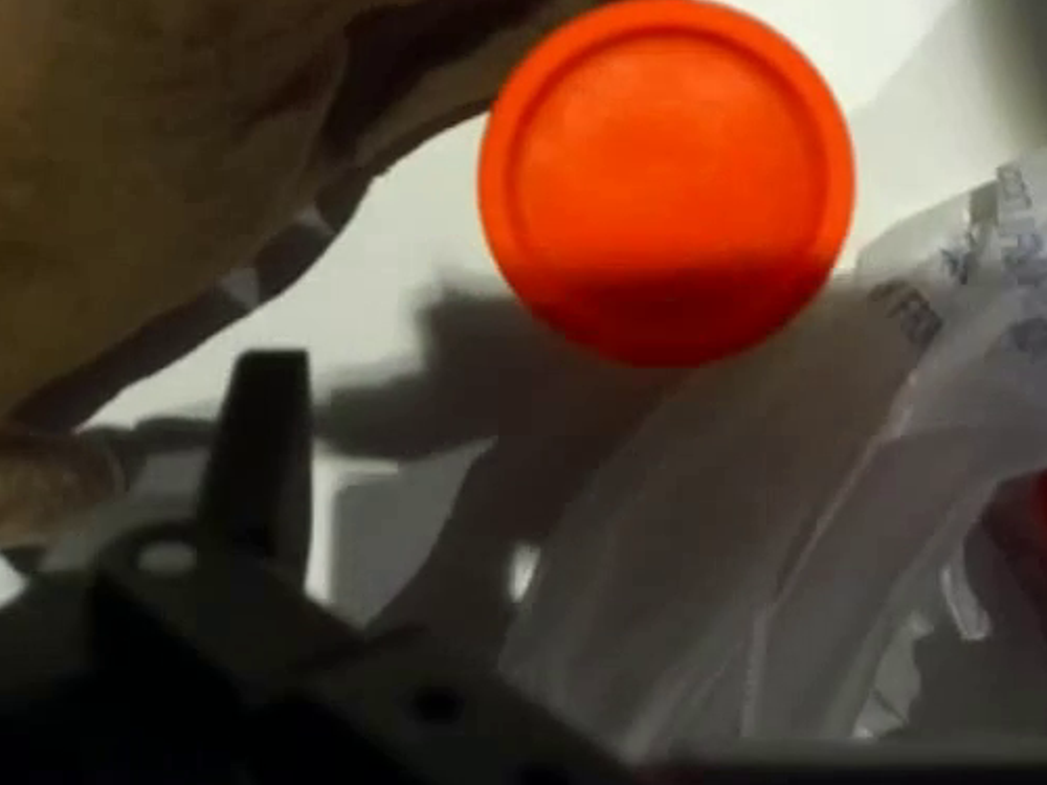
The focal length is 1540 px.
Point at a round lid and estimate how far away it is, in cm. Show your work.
Location: (669, 178)
Edge pixels: (478, 181), (855, 181)
Span in pixels = 855 - 478 = 377 px
Physical span: about 5.1 cm
Distance = focal length * physical span / span in pixels = 1540 * 5.1 / 377 = 20.8 cm
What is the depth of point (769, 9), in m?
0.260
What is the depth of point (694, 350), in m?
0.209
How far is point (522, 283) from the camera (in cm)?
21.0
